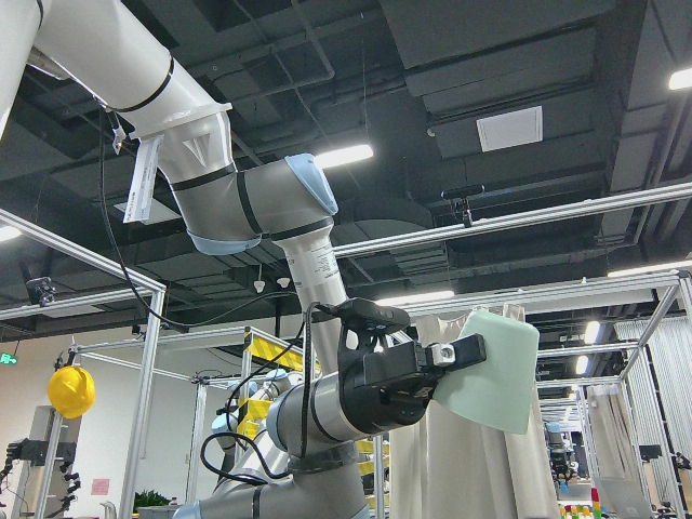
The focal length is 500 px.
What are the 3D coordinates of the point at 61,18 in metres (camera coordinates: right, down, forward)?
(-0.336, -0.280, 0.584)

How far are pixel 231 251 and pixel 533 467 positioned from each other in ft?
4.403

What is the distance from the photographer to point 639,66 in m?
3.101

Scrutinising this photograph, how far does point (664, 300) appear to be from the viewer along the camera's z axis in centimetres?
205.8

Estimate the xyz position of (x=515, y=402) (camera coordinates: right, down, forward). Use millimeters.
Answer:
(129, 111, 384)

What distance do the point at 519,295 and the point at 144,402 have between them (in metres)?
1.449

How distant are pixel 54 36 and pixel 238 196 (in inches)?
12.72

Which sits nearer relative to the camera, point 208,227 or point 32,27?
point 32,27

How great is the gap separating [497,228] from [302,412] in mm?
1044

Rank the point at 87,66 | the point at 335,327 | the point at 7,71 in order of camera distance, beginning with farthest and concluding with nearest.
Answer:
the point at 335,327
the point at 87,66
the point at 7,71

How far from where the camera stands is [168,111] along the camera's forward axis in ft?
2.435

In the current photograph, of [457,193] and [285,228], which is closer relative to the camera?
[285,228]

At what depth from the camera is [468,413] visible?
1.268 ft

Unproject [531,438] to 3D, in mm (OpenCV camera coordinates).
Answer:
(626, 615, 1700)

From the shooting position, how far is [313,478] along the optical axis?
1.737 feet

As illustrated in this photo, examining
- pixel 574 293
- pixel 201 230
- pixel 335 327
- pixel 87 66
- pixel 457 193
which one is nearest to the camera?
pixel 87 66

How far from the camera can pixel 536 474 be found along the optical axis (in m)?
1.648

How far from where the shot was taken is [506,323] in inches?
15.54

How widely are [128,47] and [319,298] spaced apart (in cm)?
44.7

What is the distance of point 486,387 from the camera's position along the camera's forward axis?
1.268 ft

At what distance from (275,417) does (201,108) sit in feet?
1.583

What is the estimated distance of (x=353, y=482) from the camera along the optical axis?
54.3 centimetres

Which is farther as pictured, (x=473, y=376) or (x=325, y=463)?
(x=325, y=463)
